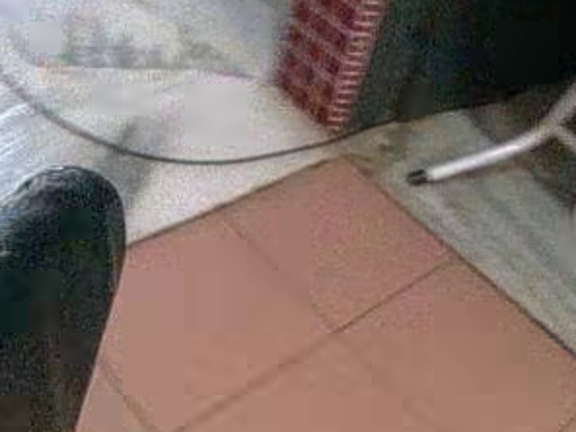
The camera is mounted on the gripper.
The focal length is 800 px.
- greater camera distance (the surface at <39, 250>, the surface at <508, 288>): The surface at <508, 288>
- camera range to the surface at <181, 252>: 99 centimeters
- depth reading for the surface at <452, 213>: 116 centimeters
